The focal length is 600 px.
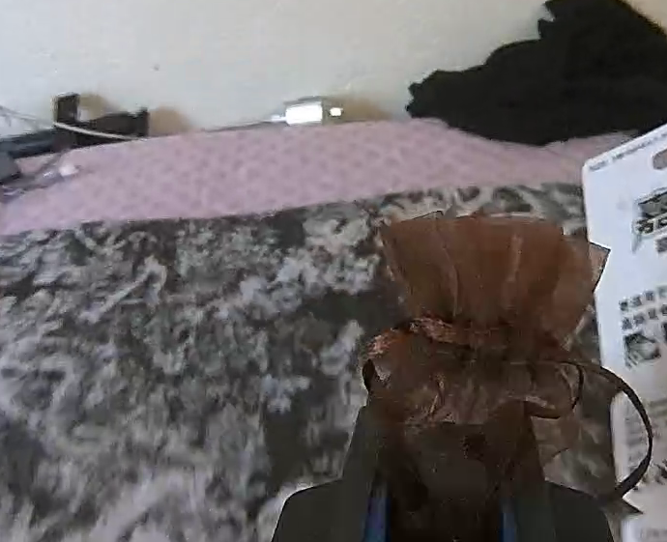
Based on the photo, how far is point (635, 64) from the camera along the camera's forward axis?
69.7 centimetres

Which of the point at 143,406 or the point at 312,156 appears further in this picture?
the point at 312,156

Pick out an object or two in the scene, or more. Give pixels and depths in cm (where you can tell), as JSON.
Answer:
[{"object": "brown organza pouch", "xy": [465, 388]}, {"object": "pink quilt", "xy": [278, 175], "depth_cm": 65.8}, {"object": "grey patterned blanket", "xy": [17, 436], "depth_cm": 42.7}]

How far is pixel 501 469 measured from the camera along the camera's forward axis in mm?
97

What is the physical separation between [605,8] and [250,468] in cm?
64.0

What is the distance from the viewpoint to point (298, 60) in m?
0.757

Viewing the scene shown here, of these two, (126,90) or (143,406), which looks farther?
(126,90)

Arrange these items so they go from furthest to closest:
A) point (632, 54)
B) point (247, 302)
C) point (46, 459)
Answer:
1. point (632, 54)
2. point (247, 302)
3. point (46, 459)

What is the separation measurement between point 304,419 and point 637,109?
0.523 meters

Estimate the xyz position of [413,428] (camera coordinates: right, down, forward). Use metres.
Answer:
(0.012, 0.025, 0.102)

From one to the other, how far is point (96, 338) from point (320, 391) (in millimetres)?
183

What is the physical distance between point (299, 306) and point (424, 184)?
19.9 centimetres

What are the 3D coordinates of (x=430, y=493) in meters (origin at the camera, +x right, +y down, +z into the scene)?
(0.014, 0.035, 0.100)

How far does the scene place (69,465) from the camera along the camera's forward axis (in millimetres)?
410

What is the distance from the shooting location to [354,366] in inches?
18.50

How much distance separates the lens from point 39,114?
783mm

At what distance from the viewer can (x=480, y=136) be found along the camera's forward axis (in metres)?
0.699

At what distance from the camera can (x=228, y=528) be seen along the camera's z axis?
1.236 feet
